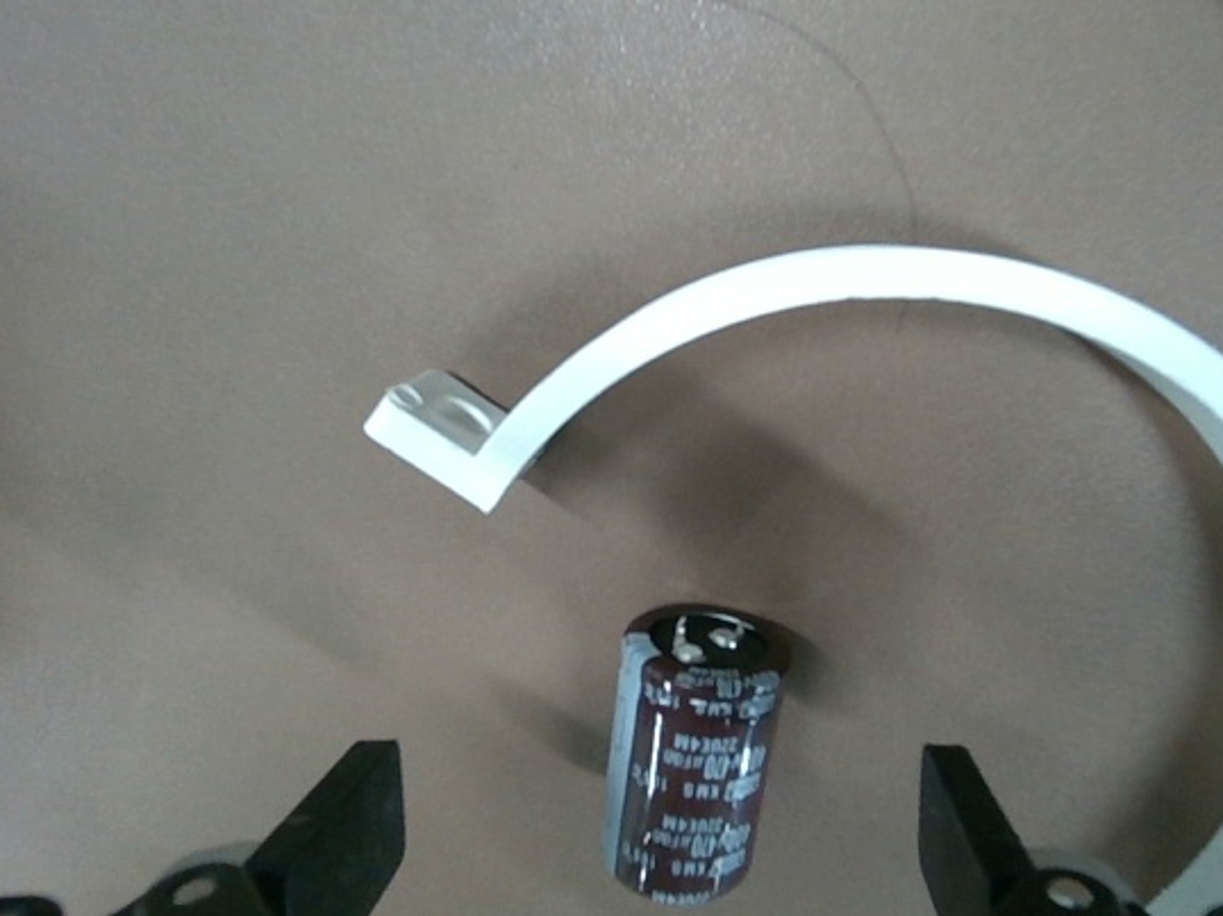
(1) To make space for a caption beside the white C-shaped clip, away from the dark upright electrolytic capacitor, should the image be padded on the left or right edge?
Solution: right
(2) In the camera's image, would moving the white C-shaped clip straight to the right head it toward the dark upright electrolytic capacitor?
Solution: no
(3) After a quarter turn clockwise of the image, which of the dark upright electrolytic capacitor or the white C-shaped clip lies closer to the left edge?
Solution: the dark upright electrolytic capacitor
